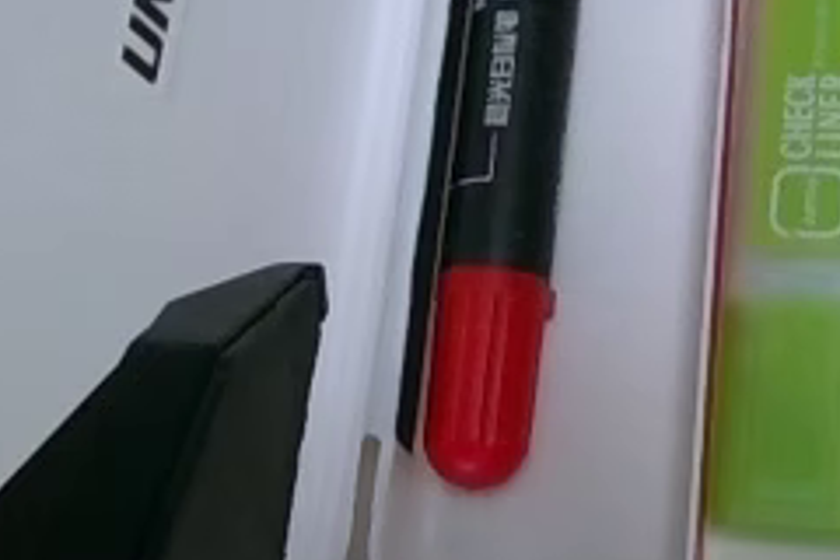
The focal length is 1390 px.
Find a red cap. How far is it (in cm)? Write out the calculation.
Location: (491, 309)
Edges: (478, 489), (496, 269)
Size in pixels = √((496 - 478)² + (489 - 269)²) = 221 px
True size ≈ 3.3 cm
Distance from the camera = focal length × true size / size in pixels = 1390 × 3.3 / 221 = 20.8 cm
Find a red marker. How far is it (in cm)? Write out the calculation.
Location: (498, 236)
Edges: (458, 122), (563, 132)
Size in pixels = √((563 - 458)² + (132 - 122)²) = 105 px
True size ≈ 1.7 cm
Distance from the camera = focal length × true size / size in pixels = 1390 × 1.7 / 105 = 22.5 cm
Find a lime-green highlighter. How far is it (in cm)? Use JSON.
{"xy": [803, 334], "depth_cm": 20.4}
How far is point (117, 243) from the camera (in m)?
0.18
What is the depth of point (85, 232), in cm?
17.9
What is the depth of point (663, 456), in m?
0.21
